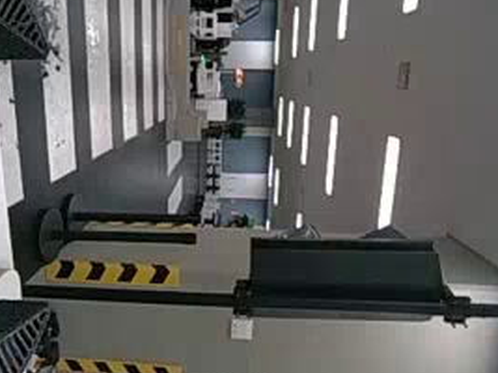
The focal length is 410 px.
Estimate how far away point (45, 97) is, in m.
2.333
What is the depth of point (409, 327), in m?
2.296
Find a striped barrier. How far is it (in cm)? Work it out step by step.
Location: (66, 271)
Opposite edges: (45, 270), (177, 276)
Apparent span = √((177 − 45)² + (276 − 270)²) = 132 px
Physical span ≈ 79.1 cm
Distance = focal length × physical span ÷ apparent span = 410 × 79.1 ÷ 132 = 245.7 cm
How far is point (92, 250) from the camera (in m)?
2.516
